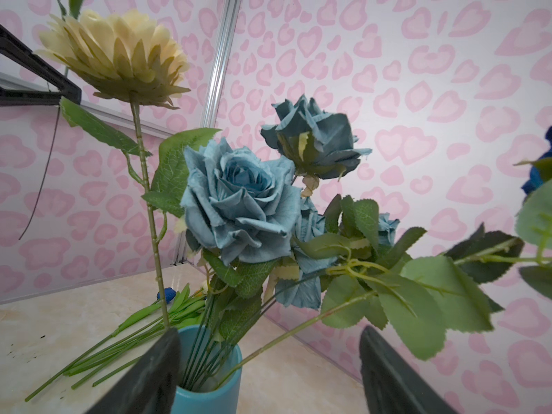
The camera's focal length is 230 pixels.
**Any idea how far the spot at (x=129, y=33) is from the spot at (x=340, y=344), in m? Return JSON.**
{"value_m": 0.650}

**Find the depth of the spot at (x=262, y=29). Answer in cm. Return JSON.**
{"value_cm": 71.9}

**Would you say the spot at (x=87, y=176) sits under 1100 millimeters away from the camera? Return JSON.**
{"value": true}

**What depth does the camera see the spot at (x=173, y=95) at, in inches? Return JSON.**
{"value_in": 8.3}

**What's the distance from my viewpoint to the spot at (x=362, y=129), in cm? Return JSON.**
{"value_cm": 57.0}

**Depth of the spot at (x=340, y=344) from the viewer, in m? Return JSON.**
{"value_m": 0.571}

